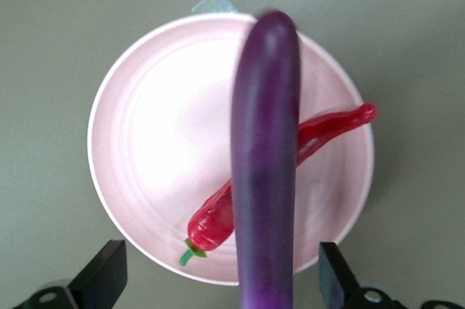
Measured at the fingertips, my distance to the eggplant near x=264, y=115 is 7.3 centimetres.
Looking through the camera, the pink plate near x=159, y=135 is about 24.0 centimetres away.
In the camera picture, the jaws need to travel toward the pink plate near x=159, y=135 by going up.
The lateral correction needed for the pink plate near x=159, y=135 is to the left.
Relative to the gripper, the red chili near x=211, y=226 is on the left.
